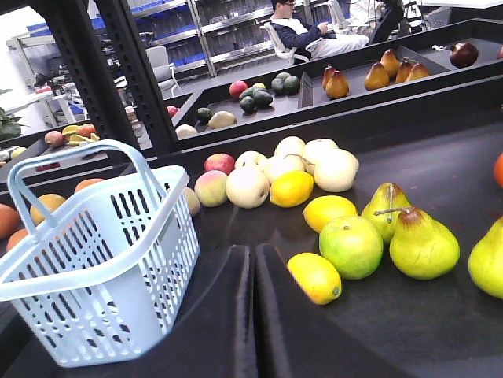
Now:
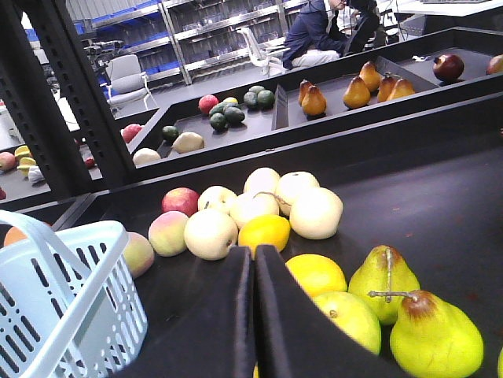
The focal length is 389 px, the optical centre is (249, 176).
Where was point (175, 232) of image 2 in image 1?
[218, 186]
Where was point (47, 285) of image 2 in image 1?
[121, 217]
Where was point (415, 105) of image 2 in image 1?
[429, 85]
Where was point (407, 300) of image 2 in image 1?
[402, 213]
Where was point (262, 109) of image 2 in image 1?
[288, 93]
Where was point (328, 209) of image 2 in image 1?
[345, 167]
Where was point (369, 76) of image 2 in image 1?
[390, 63]
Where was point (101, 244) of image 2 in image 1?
[166, 184]
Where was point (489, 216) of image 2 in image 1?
[482, 173]
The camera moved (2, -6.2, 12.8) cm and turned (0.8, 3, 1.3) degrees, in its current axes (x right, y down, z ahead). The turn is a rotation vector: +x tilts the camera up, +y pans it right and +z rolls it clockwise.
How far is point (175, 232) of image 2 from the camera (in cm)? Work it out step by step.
Same point in image 1: (218, 186)
Lens distortion: small
Corrected for the turn = (218, 186) rotated by (-0.8, -3, -1.3) degrees = (198, 192)
Shift in y = 192 - 232 = -40 px
Pixels from centre = 192 - 176 = 16 px
Depth = (focal length · move down - pixels from centre · move ahead) / shift = (389 · (-6.2) - 16 · 12.8) / (-40) = (-2411.8 - 204.8) / (-40) = -2616.6 / (-40) = 65.4 cm
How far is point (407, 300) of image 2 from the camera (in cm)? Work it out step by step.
Same point in image 1: (402, 213)
Lens distortion: small
Corrected for the turn = (402, 213) rotated by (-0.8, -3, -1.3) degrees = (380, 215)
Shift in y = 215 - 300 = -85 px
Pixels from centre = 215 - 176 = 39 px
Depth = (focal length · move down - pixels from centre · move ahead) / shift = (389 · (-6.2) - 39 · 12.8) / (-85) = (-2411.8 - 499.2) / (-85) = -2911 / (-85) = 34.2 cm
